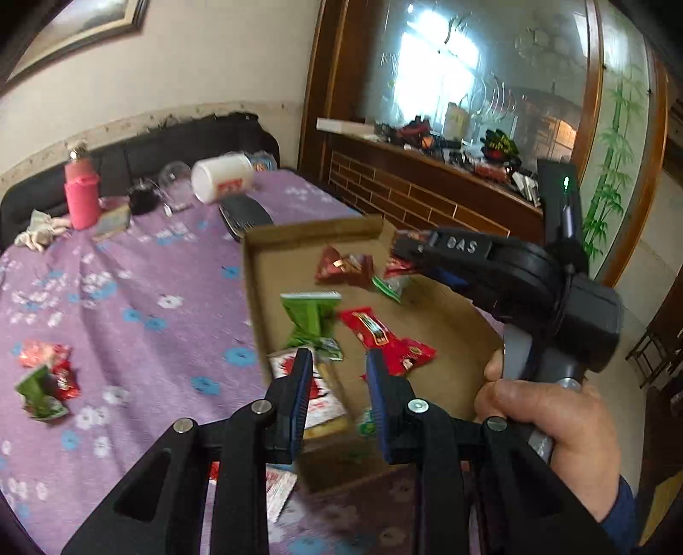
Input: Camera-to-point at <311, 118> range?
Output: 1397 mm
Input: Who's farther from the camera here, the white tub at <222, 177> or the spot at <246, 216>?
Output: The white tub
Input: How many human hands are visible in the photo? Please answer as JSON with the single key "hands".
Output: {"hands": 1}
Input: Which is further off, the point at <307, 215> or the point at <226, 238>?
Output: The point at <307, 215>
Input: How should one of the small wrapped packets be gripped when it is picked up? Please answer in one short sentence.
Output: It should be gripped lightly so that the wrapper is not torn and the contents are not crushed.
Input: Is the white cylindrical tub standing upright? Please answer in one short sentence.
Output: No, the white tub is lying on its side.
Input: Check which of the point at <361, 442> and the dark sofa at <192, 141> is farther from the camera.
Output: The dark sofa at <192, 141>
